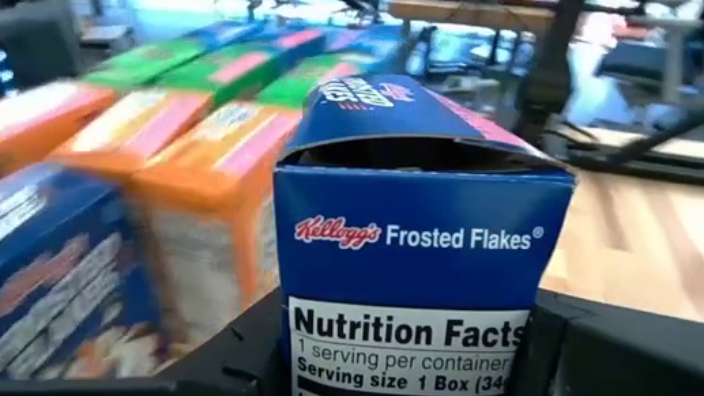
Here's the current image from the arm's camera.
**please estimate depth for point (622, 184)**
About 59.5 cm

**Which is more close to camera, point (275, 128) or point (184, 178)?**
Point (184, 178)

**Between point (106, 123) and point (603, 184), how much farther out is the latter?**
About 38.8 cm

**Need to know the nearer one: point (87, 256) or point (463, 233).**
Point (463, 233)

